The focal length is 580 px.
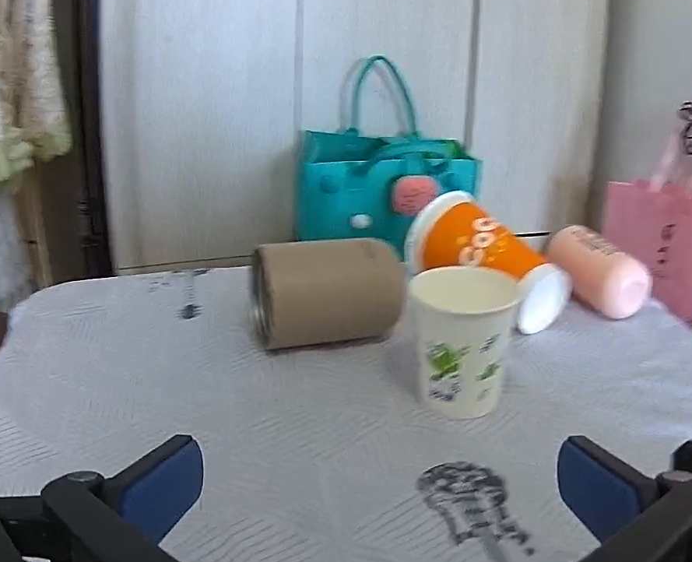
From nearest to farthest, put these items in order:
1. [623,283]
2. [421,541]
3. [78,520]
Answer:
[78,520], [421,541], [623,283]

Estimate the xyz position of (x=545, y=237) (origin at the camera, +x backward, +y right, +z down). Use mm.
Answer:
(-1317, 469, -105)

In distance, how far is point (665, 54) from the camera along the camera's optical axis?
101.9cm

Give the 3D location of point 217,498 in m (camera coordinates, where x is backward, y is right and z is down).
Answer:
(-0.282, -0.068, 0.112)

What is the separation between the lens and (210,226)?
106.3cm

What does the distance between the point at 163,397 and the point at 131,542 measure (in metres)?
0.31

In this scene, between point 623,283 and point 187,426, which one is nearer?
point 187,426

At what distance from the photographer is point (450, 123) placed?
1130 millimetres

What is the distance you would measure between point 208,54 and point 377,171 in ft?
1.22

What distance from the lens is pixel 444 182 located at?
0.94 metres

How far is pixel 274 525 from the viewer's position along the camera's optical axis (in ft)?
0.88

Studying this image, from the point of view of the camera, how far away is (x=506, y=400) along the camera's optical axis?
1.231 feet

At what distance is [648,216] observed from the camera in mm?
1019

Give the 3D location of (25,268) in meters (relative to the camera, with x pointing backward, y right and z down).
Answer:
(-1.000, -0.619, -0.029)

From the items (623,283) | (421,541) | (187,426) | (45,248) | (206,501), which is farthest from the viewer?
(45,248)

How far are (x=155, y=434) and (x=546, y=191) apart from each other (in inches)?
44.81

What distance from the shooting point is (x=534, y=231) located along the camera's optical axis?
4.268 feet

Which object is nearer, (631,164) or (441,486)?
(441,486)

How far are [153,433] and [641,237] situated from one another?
3.313 feet

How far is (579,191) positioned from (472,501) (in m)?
1.17

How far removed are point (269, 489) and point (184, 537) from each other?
0.181ft

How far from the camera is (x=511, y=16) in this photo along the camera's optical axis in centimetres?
107.8

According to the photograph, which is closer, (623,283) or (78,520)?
(78,520)
